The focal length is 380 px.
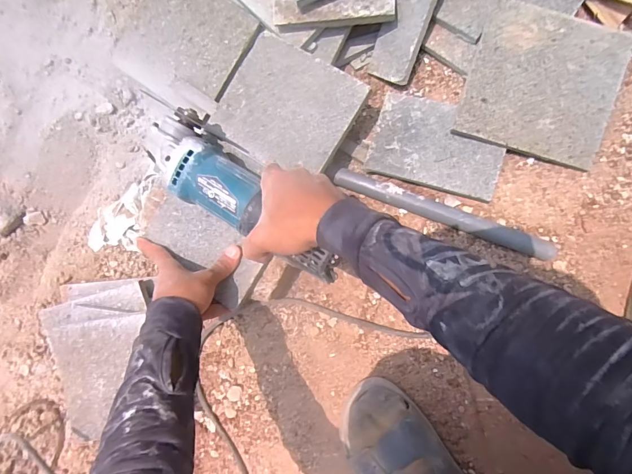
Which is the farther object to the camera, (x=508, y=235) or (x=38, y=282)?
(x=38, y=282)

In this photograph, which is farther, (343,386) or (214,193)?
(343,386)

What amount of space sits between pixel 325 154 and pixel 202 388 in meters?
0.361

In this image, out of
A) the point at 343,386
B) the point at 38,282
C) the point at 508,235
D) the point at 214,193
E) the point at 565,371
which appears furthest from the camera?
the point at 38,282

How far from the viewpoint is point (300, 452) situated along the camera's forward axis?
0.502 metres

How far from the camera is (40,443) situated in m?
0.546

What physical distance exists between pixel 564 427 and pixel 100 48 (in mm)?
622

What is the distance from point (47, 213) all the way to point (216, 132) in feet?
0.969

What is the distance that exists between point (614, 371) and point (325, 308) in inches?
13.17

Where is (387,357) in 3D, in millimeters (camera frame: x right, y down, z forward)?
(89, 150, 473)

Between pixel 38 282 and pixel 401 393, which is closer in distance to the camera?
pixel 401 393

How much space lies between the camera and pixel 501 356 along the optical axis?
0.219 meters

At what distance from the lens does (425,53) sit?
0.469 metres

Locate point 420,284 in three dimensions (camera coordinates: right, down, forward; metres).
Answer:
(0.068, 0.031, 0.247)

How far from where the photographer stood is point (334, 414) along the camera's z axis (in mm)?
484

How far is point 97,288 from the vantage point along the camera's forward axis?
524mm

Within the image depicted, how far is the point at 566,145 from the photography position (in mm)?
421

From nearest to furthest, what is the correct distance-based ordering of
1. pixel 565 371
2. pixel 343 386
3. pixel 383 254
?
pixel 565 371 < pixel 383 254 < pixel 343 386

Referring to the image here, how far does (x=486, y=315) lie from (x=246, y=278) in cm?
28.7

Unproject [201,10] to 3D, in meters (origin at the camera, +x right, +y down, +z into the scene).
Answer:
(-0.142, -0.280, 0.471)

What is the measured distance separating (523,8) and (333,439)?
556 millimetres

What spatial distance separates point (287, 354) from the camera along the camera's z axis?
505 millimetres

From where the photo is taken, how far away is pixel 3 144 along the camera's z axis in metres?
0.524
